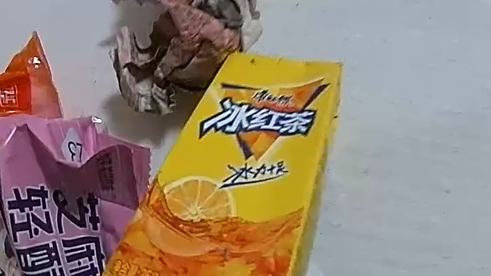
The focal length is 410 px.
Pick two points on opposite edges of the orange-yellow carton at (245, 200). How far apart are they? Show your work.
True size ≈ 5.7 cm
Endpoints: (156, 177), (314, 219)
Size in pixels = √((314 - 156)² + (219 - 177)²) = 163 px
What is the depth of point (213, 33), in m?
0.177
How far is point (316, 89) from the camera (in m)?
0.173
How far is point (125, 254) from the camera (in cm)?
11.9
